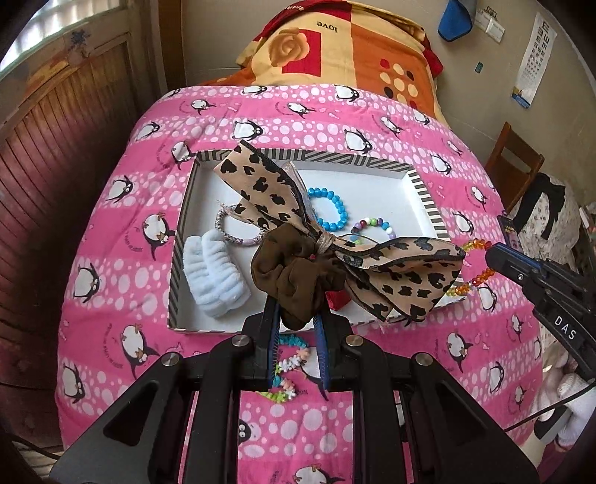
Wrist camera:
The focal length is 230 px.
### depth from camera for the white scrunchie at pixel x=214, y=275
It's roughly 19.2 centimetres from the lens.

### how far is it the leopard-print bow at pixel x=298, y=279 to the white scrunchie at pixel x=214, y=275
It's about 12.3 centimetres.

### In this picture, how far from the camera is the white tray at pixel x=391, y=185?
Close to 34.0 centimetres.

